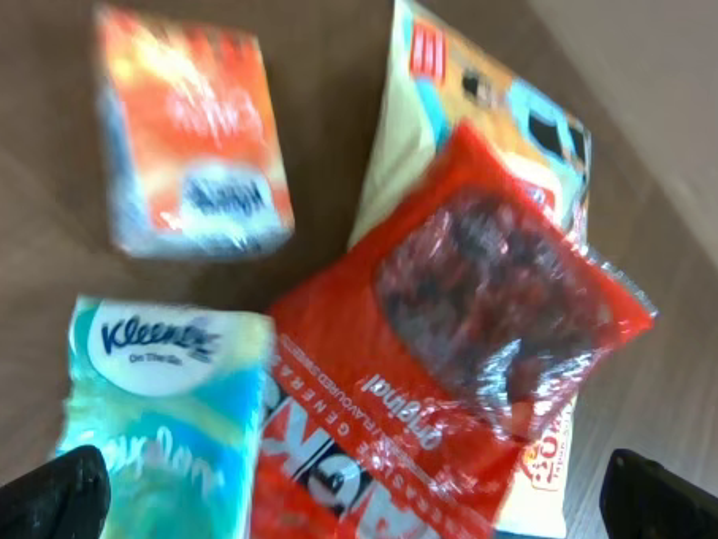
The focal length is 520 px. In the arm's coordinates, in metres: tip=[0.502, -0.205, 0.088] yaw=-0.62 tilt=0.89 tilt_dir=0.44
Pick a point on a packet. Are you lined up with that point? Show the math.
Packet: at (198, 192)
Going straight down, the gripper lands at: (261, 466)
Offset right in the image ≈ -0.019 m
Offset up in the image ≈ 0.082 m
Image right, in the arm's axes = (cos(yaw), sin(yaw)) = (cos(-0.62), sin(-0.62)) = (0.814, -0.581)
Image up, in the arm's axes = (-sin(yaw), cos(yaw)) = (0.581, 0.814)
Move = offset right × image right + offset up × image up = -0.019 × (0.814, -0.581) + 0.082 × (0.581, 0.814) = (0.032, 0.078) m
Target = tip + move = (0.502, -0.205) + (0.032, 0.078) = (0.534, -0.127) m
Length of the move = √(0.032² + 0.078²) = 0.084 m
Lined up (within 0.02 m)? 0.084 ≥ 0.02, so no
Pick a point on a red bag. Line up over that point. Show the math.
Red bag: at (449, 332)
Going straight down, the gripper lands at: (261, 466)
Offset right in the image ≈ 0.060 m
Offset up in the image ≈ 0.042 m
Image right, in the arm's axes = (cos(yaw), sin(yaw)) = (cos(-0.62), sin(-0.62)) = (0.814, -0.581)
Image up, in the arm's axes = (-sin(yaw), cos(yaw)) = (0.581, 0.814)
Move = offset right × image right + offset up × image up = 0.060 × (0.814, -0.581) + 0.042 × (0.581, 0.814) = (0.073, -0.001) m
Target = tip + move = (0.502, -0.205) + (0.073, -0.001) = (0.575, -0.206) m
Length of the move = √(0.073² + (-0.001)²) = 0.073 m
Lined up already (within 0.02 m)? 0.073 ≥ 0.02, so no
